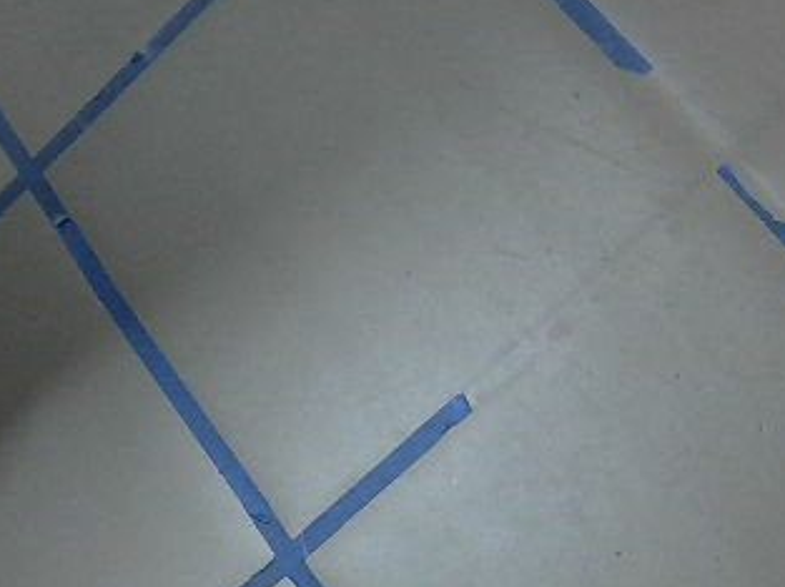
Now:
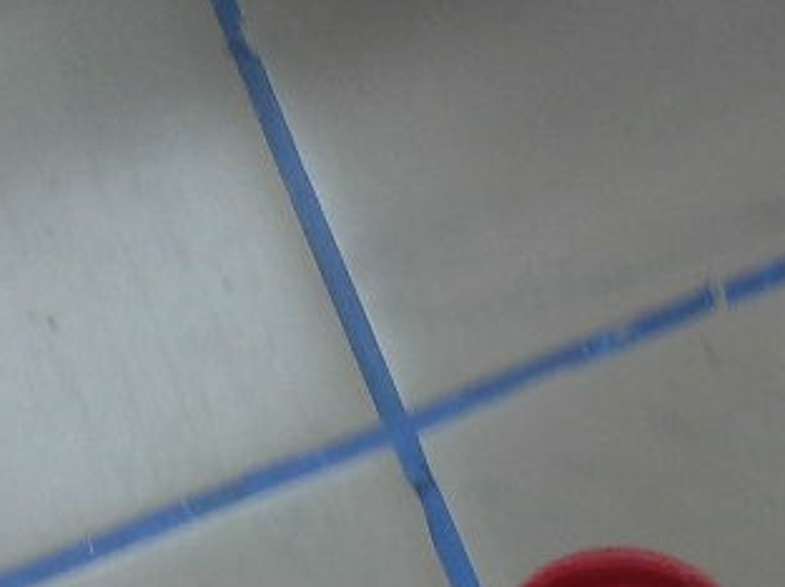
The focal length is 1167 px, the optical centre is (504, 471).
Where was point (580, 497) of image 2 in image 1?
out of view
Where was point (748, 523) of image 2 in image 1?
out of view
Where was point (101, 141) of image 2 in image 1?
[740, 455]
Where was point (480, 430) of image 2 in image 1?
out of view
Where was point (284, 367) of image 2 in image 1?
out of view
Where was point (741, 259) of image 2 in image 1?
out of view
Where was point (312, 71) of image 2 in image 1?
out of view
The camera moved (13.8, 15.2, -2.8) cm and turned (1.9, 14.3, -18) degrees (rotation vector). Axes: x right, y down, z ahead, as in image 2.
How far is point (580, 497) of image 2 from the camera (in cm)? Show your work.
Match in image 1: out of view, so can't triangulate
Depth ≈ 43.1 cm
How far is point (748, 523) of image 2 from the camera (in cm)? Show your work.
Match in image 1: out of view, so can't triangulate
Depth ≈ 42.7 cm
